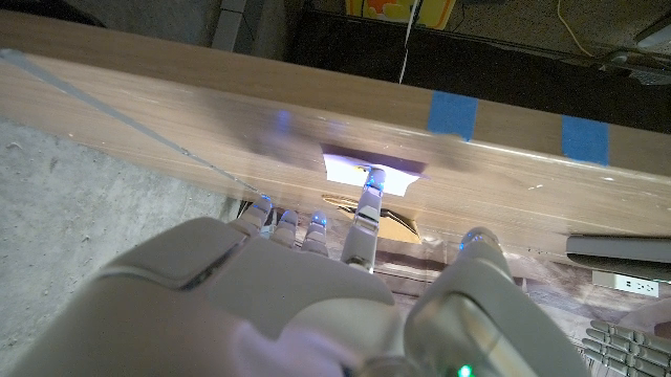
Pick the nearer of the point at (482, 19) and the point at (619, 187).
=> Pretty sure it's the point at (619, 187).
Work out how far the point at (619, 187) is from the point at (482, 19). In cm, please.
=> Best guess: 106.0 cm.
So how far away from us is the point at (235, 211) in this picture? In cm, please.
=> I'd estimate 88.6 cm.
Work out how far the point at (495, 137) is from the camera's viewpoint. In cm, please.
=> Roughly 11.9 cm from the viewpoint.
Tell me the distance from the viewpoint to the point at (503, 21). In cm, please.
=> It's roughly 89.6 cm from the lens.
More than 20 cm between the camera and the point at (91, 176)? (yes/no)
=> yes
